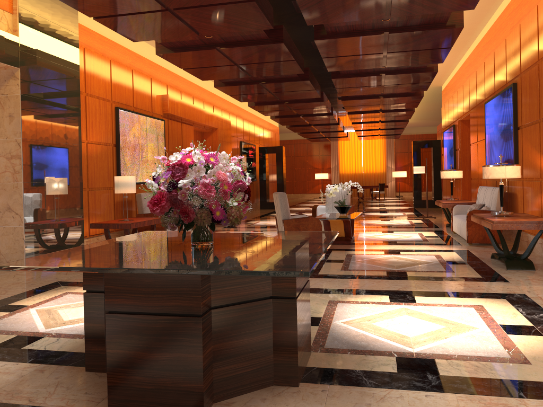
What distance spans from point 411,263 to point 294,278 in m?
4.09

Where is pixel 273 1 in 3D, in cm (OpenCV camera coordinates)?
(3, -309, 794)

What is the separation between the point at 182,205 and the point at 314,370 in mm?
1259

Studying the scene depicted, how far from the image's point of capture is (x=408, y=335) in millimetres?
3391

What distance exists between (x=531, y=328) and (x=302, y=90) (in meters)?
8.52

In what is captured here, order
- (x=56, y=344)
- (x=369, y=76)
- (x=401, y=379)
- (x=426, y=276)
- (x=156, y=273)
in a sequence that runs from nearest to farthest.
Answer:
(x=156, y=273) → (x=401, y=379) → (x=56, y=344) → (x=426, y=276) → (x=369, y=76)

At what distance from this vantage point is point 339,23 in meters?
6.73

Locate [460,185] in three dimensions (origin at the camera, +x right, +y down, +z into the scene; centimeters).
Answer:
(507, 3, 1260)

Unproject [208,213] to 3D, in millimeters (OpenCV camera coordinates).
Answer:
(-375, 172, 2779)

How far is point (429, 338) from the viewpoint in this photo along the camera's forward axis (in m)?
3.31

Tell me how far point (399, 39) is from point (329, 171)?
22533 millimetres

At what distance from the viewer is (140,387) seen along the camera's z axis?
2.35 metres

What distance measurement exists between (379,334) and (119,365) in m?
1.88

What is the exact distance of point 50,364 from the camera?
300 centimetres

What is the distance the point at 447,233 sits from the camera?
933 cm

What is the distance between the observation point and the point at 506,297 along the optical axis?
173 inches

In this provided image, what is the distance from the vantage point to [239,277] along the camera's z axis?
250cm

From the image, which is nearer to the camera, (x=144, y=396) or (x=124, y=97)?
(x=144, y=396)

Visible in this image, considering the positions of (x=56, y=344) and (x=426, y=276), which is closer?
(x=56, y=344)

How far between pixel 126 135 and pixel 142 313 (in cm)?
720

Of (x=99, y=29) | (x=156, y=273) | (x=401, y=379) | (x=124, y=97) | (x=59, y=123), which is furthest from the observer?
(x=124, y=97)

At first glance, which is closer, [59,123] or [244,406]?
[244,406]

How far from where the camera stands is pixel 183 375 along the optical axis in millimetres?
2298
